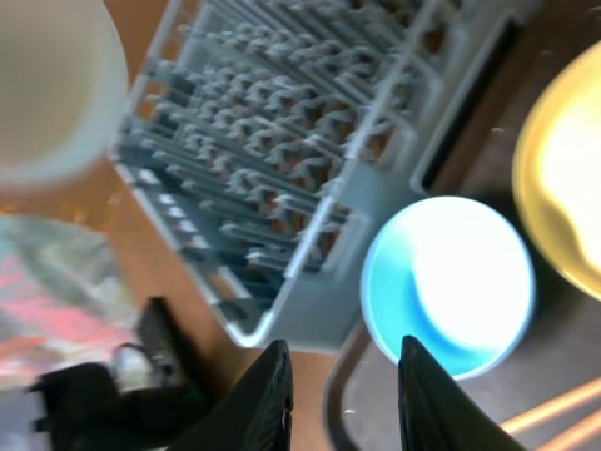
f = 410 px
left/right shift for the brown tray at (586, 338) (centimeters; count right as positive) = +15.2
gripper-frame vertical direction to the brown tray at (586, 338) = down
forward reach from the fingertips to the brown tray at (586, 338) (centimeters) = 12.4
